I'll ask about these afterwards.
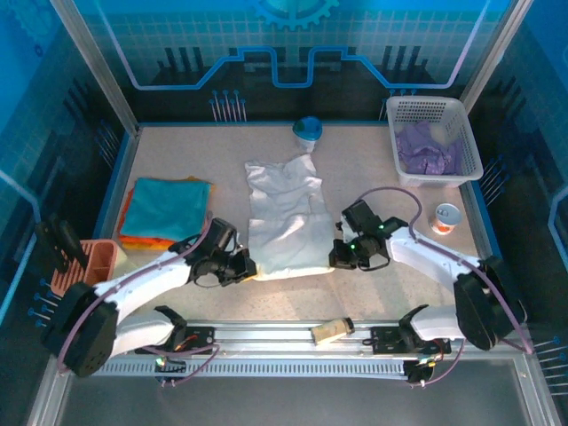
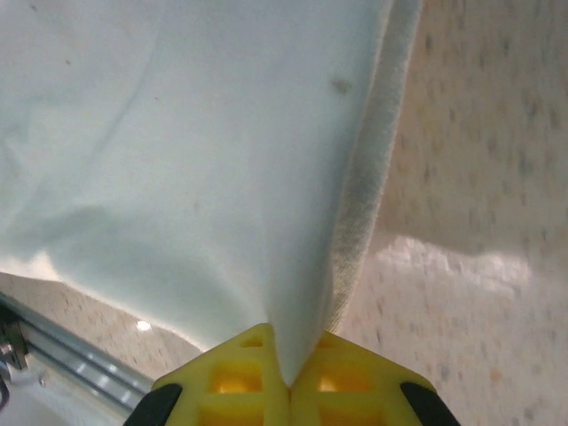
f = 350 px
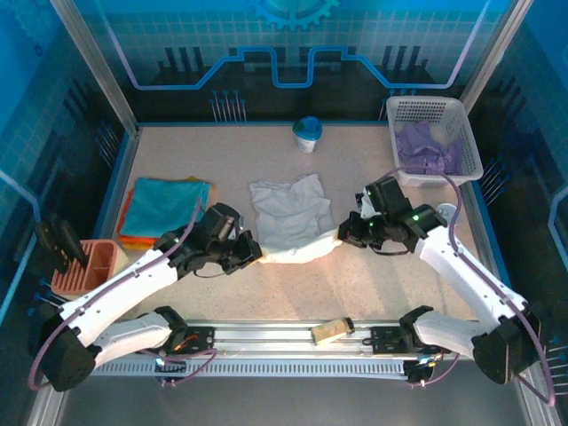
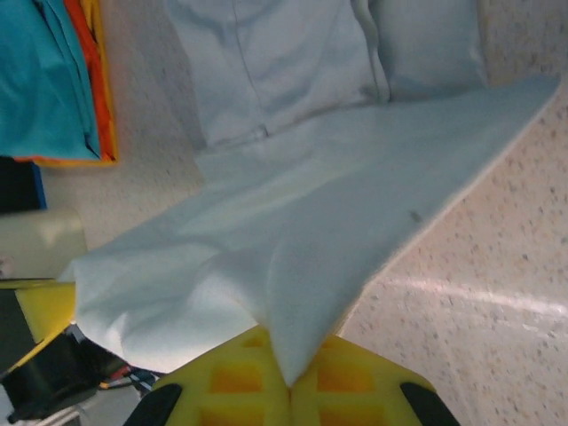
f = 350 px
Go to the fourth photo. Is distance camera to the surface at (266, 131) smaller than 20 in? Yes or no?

yes

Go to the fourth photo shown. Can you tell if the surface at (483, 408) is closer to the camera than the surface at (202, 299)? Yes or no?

no

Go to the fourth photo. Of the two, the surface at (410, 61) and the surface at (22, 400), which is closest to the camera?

the surface at (410, 61)

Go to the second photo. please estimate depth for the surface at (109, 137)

about 6 in

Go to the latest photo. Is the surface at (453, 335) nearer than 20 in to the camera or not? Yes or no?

yes

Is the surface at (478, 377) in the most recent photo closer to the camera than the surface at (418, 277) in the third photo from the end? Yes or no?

no

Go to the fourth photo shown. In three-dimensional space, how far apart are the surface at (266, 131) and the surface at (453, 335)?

about 8 in

